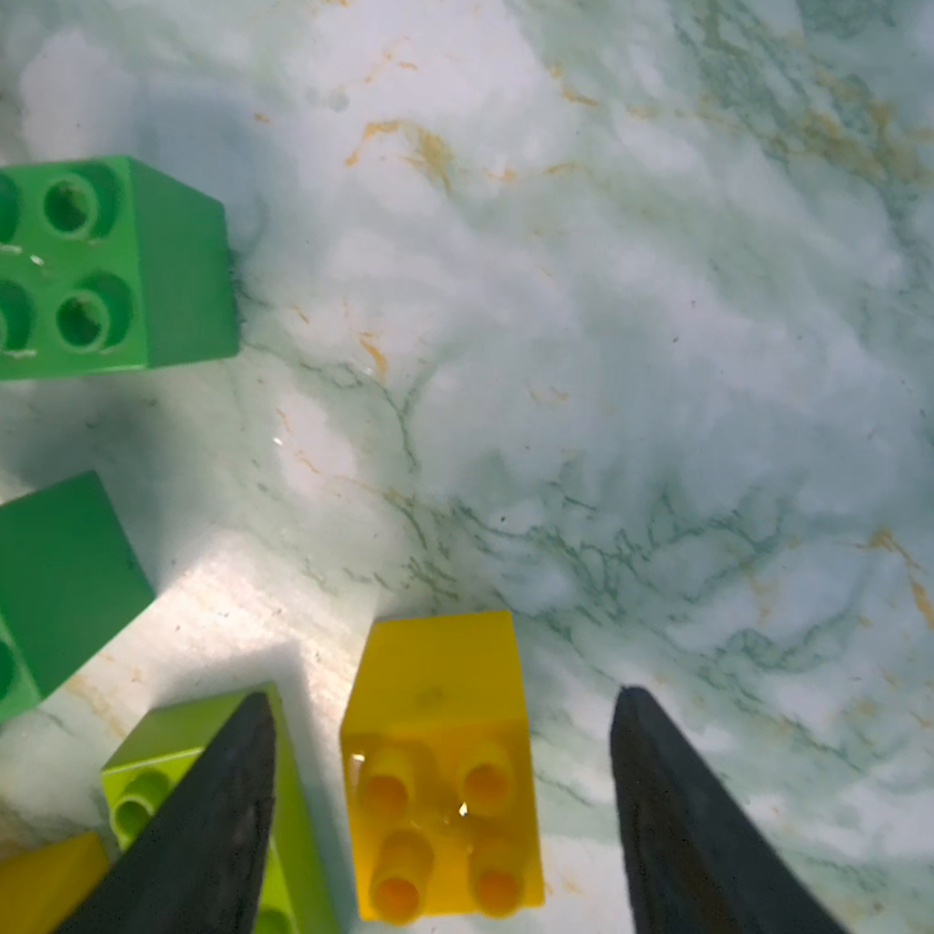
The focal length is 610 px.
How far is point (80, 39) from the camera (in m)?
0.130
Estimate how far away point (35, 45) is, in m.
0.131
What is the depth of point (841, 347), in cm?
13.0
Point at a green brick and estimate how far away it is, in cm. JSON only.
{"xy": [86, 251], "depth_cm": 9.5}
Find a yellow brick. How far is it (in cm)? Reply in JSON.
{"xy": [432, 734], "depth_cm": 10.0}
